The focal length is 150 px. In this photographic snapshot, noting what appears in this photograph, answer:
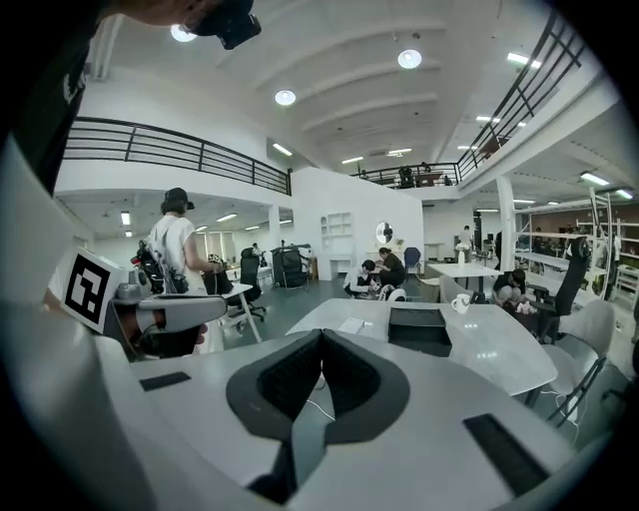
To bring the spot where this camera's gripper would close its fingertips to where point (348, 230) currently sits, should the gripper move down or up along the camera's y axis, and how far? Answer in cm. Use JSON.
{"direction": "up", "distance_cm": 81.1}

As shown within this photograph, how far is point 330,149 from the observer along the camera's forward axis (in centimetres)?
693.5

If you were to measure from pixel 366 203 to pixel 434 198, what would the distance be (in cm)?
278.5

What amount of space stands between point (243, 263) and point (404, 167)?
623.1 centimetres

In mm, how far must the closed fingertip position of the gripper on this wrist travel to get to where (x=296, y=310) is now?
2638

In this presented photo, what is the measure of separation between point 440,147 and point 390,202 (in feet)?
16.668

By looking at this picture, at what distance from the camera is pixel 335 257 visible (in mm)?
4127

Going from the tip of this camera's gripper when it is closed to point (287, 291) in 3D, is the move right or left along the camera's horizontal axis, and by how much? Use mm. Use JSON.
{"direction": "left", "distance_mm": 861}

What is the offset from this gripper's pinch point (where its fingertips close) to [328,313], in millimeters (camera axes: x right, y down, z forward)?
(46, 302, 785)

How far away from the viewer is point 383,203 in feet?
12.622

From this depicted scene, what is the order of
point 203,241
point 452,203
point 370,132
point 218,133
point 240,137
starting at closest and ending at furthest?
point 218,133 < point 240,137 < point 452,203 < point 370,132 < point 203,241

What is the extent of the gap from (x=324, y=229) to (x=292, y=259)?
152.4 centimetres

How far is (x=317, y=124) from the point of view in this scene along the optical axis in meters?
5.061

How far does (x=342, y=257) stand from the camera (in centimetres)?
407.8

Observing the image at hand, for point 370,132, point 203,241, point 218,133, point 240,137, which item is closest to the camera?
point 218,133

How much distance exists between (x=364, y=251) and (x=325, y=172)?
2.710m

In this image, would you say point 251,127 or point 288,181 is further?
point 288,181

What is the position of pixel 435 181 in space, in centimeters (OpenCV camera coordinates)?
(440.5, -293.2, 468.6)

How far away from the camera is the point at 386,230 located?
3900 millimetres

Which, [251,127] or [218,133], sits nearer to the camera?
[218,133]

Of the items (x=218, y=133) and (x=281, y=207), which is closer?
(x=218, y=133)

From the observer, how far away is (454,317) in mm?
616

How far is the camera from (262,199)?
12.683ft

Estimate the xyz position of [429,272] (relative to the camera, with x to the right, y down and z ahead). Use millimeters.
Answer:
(3191, 497, 3921)

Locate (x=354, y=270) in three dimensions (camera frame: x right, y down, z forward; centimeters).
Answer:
(56.2, 25.6, 257.5)

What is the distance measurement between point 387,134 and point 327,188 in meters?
4.774

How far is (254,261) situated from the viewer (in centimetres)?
228.8
